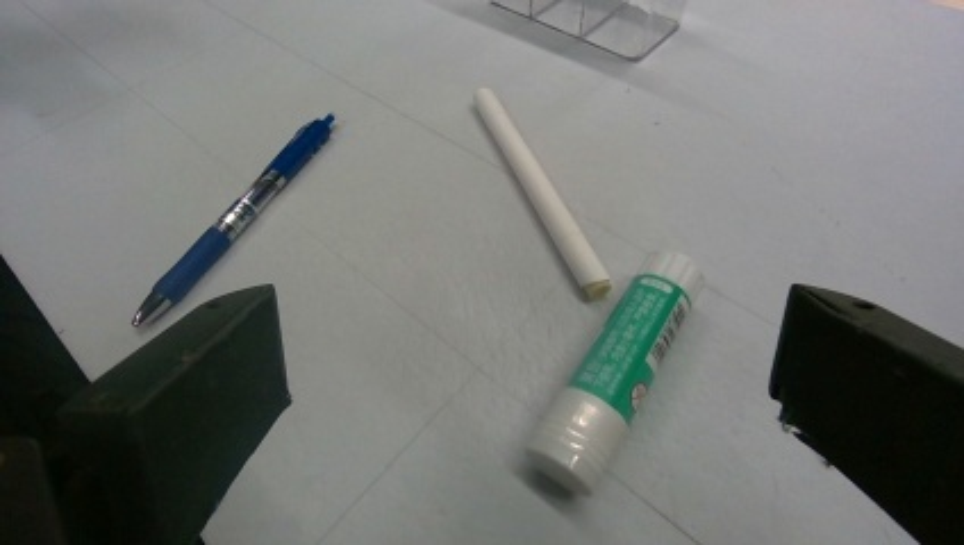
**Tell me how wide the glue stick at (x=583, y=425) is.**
approximately 24 millimeters

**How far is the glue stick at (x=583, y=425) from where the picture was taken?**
approximately 159 millimeters

